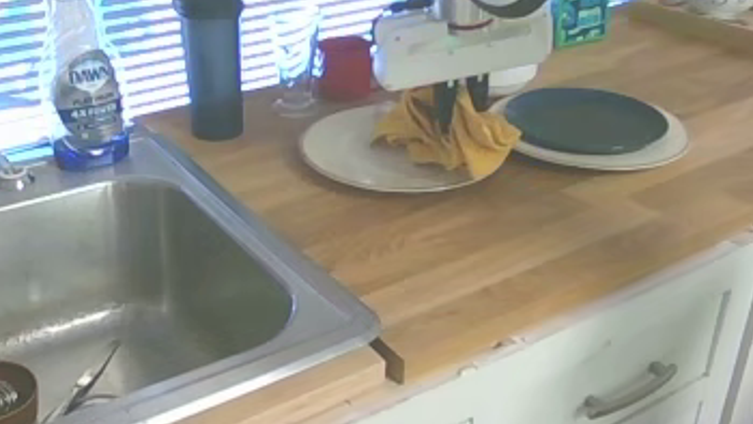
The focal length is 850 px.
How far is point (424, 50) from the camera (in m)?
0.924
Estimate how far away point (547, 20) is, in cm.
92.6
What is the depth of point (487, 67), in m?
0.951
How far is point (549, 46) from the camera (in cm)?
95.0
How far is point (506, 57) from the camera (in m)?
0.948
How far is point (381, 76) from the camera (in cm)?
93.1
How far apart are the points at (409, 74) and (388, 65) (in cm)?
2.9
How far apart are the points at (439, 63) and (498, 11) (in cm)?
17.2
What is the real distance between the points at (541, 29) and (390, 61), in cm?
17.2
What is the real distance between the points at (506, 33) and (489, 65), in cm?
4.0
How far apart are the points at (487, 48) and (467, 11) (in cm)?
7.3
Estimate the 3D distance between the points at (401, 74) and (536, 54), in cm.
15.8
